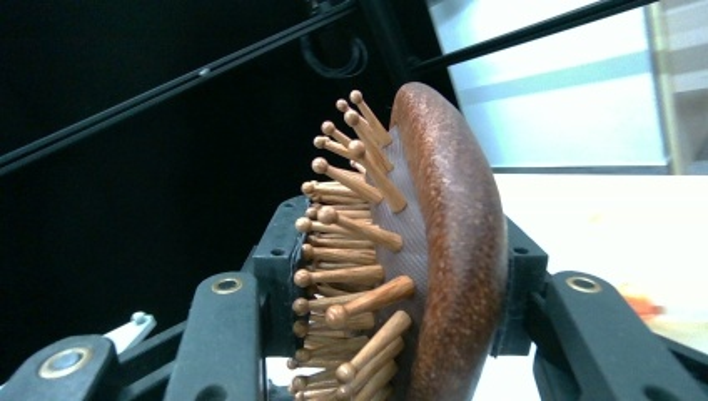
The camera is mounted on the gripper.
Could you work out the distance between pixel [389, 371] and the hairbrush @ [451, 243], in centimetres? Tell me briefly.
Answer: The segment joining pixel [389, 371] and the hairbrush @ [451, 243] has a length of 3.4 centimetres.
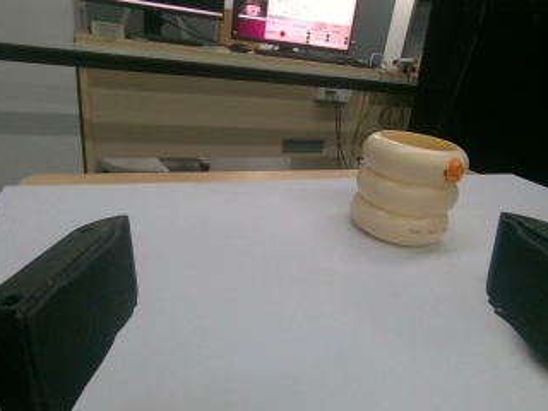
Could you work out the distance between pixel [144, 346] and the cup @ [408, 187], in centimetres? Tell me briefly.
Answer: The segment joining pixel [144, 346] and the cup @ [408, 187] has a length of 26.4 centimetres.
